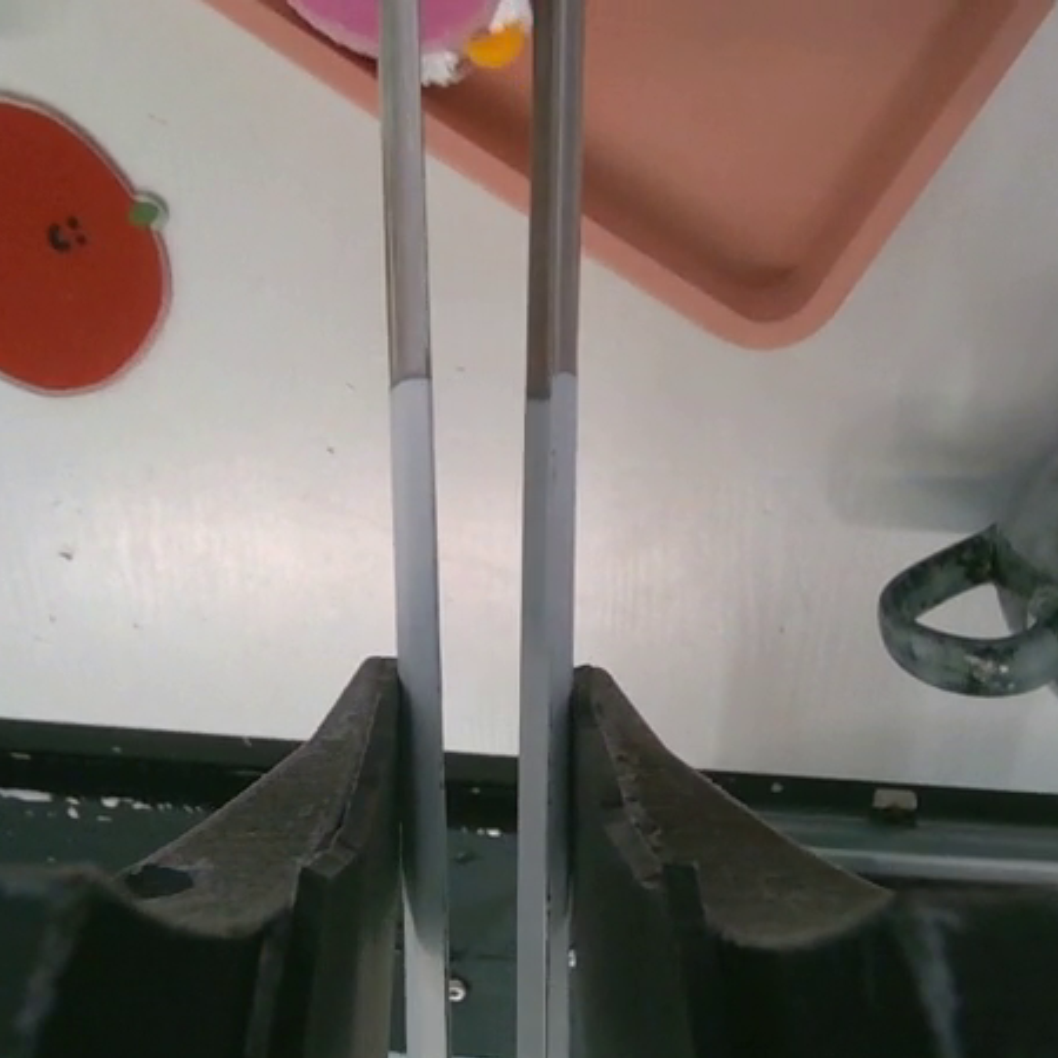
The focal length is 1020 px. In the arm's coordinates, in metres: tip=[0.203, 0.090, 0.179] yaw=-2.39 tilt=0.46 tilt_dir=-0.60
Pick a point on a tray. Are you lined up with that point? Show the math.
Tray: pixel (784, 111)
Spot straight below the gripper: (560, 375)
Error right in the image ≈ 0.057 m
Error up in the image ≈ 0.074 m
Image right, in the arm's axes = (cos(yaw), sin(yaw)) = (cos(-2.39), sin(-2.39)) = (-0.731, -0.683)
Image up, in the arm's axes = (-sin(yaw), cos(yaw)) = (0.683, -0.731)
Move = error right × image right + error up × image up = 0.057 × (-0.731, -0.683) + 0.074 × (0.683, -0.731) = (0.009, -0.093) m
New position = tip + move = (0.203, 0.090) + (0.009, -0.093) = (0.212, -0.003) m
Distance to move = √(0.009² + (-0.093)²) = 0.093 m
Lined up (within 0.02 m)? 0.093 ≥ 0.02, so no
